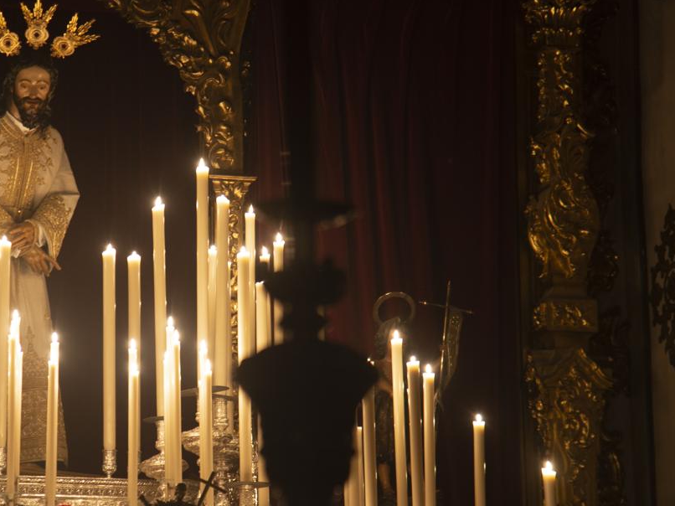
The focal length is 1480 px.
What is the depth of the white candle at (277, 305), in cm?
439.3
